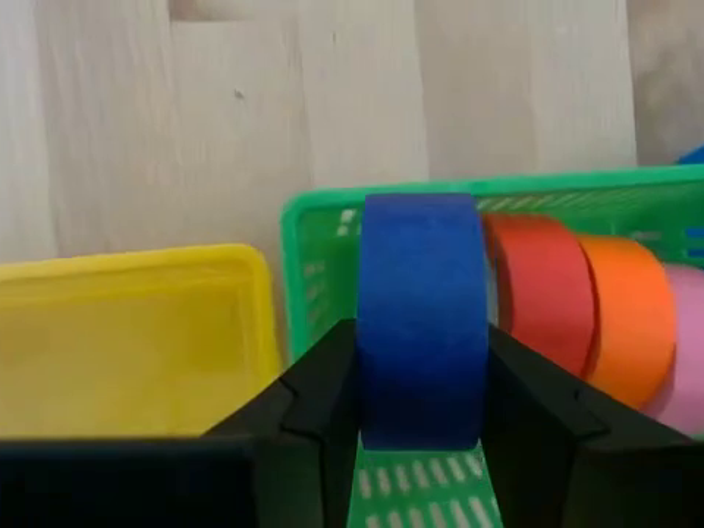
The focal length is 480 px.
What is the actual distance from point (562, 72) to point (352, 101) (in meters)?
0.095

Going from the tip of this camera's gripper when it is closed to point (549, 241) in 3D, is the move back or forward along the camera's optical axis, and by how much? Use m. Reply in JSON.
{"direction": "forward", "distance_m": 0.037}

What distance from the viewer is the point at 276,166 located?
0.642 feet

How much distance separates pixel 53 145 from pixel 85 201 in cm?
2.4

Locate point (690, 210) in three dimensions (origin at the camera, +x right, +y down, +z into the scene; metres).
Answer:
(0.126, -0.020, 0.170)

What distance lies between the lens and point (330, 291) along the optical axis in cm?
18.5

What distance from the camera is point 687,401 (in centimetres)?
15.0

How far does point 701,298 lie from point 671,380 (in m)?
0.029

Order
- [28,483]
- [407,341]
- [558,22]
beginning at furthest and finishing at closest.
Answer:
[558,22], [407,341], [28,483]

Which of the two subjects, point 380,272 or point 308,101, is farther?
point 308,101

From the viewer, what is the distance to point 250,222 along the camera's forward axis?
0.195 meters

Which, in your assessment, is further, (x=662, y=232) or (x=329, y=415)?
(x=662, y=232)

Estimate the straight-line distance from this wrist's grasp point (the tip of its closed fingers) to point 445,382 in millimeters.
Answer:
23

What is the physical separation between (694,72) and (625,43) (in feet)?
0.122

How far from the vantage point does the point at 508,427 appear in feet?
0.259

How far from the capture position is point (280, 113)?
0.641 ft

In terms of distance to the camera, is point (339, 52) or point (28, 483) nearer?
point (28, 483)

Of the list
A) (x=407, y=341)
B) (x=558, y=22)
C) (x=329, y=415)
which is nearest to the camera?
(x=329, y=415)

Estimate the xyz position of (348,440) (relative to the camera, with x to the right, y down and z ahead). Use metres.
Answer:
(-0.001, 0.030, 0.082)

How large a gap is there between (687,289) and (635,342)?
27 millimetres

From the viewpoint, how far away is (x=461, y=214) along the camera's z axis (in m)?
0.097

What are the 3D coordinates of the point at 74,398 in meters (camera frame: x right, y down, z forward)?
(-0.105, 0.051, 0.185)

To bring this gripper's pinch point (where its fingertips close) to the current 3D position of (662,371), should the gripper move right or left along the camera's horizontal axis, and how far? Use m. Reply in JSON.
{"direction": "right", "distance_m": 0.084}

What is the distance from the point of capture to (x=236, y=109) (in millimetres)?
194

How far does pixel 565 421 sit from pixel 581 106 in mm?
188

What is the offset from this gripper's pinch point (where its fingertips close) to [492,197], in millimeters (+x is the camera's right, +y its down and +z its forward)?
(27, -39, 37)

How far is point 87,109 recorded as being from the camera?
18.9cm
